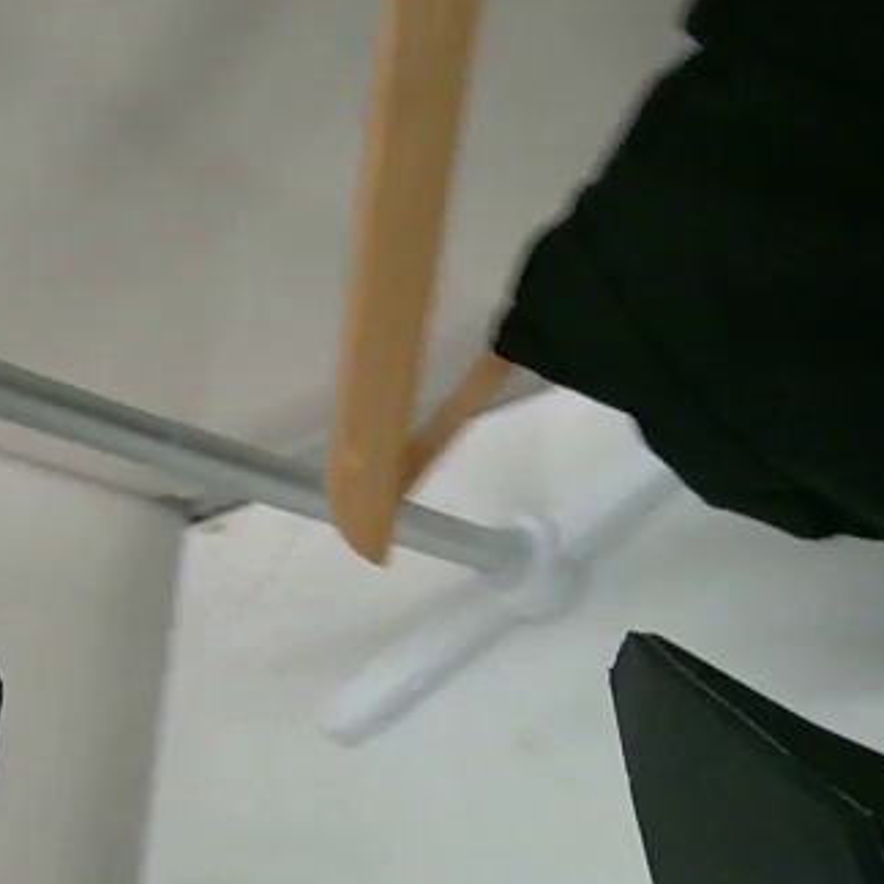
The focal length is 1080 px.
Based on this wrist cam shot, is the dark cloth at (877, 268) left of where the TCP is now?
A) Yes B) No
B) No
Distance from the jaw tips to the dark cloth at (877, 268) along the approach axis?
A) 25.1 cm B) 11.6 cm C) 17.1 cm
B) 11.6 cm
